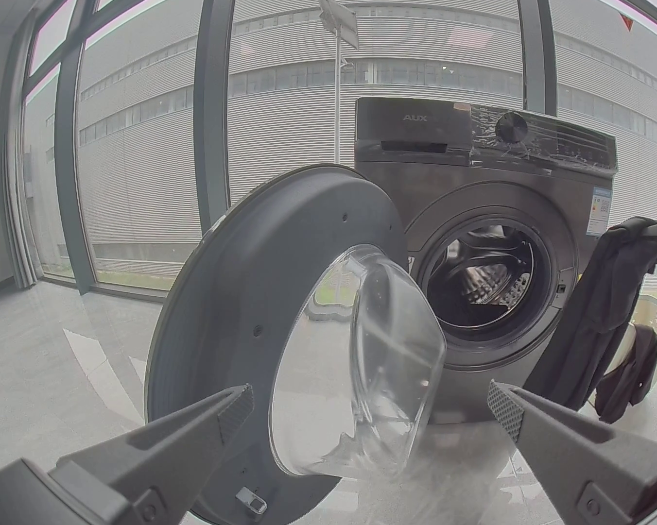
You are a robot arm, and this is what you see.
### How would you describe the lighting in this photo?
Bright, diffuse daylight

### From the camera's point of view, which is nearer: point (277, 72) or the open door at (288, 327)?
The open door at (288, 327).

### Tell me the distance between the open door at (288, 327) and point (213, 69).
Approximately 130.2 centimetres.

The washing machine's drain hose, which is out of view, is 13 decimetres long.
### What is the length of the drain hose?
The drain hose is 13 decimetres long.

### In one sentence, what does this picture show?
A gripper is held in front of an open front-loading washing machine in a bright room with large windows.

### What's the depth to point (213, 69)?
Approximately 94.6 centimetres.

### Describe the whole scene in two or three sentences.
A dark front-loading washing machine stands in front of tall windows with its round door swung wide open. Two gripper jaws reach in from the bottom corners, and dark fabric hangs at the right. Outside the windows is a building with a ribbed, pale facade.

